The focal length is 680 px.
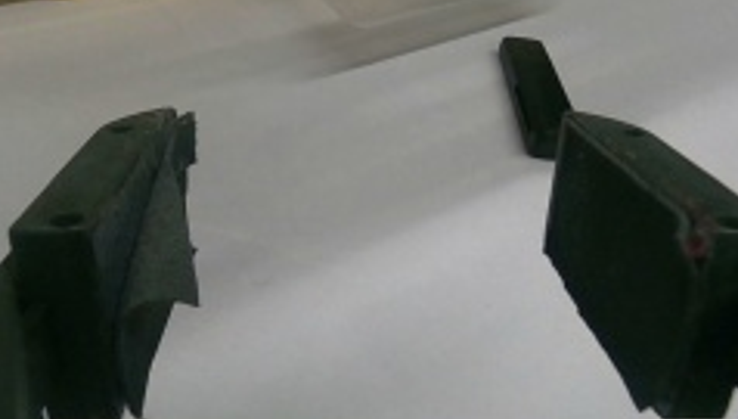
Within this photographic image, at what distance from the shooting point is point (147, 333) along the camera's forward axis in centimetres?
9.0

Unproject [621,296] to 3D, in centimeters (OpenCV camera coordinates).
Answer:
(3.5, 1.2, 9.4)

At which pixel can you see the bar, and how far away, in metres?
(531, 94), 0.233 metres

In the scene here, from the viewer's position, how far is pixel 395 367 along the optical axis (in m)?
0.157

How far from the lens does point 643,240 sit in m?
0.089

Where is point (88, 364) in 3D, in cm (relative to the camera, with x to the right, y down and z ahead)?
(-3.3, 1.8, 7.8)

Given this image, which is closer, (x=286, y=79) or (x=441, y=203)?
(x=441, y=203)

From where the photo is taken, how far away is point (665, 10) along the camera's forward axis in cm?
31.1

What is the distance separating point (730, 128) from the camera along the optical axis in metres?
0.254

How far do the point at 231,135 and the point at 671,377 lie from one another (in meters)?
0.147

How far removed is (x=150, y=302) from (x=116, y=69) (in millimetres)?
145

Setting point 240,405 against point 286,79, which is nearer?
point 240,405

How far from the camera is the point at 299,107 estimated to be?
216 millimetres

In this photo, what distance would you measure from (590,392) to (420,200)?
6.9cm

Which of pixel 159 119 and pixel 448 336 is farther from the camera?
pixel 448 336

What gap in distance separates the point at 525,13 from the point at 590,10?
0.033m

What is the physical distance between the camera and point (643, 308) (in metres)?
0.090

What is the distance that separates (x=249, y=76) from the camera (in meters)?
0.222
